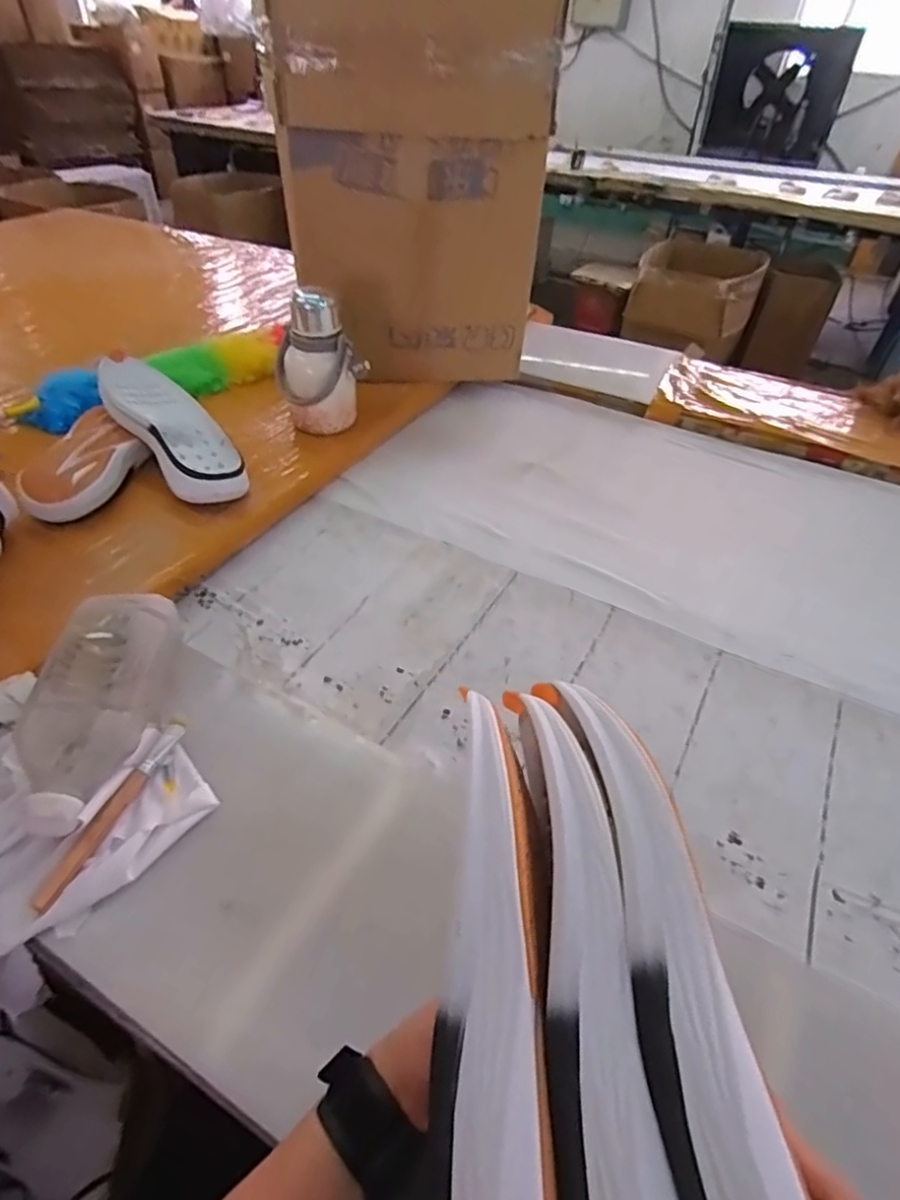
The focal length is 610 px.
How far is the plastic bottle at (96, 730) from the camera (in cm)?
51.9
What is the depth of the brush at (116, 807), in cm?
48.5
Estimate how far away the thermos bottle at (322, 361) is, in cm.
90.7
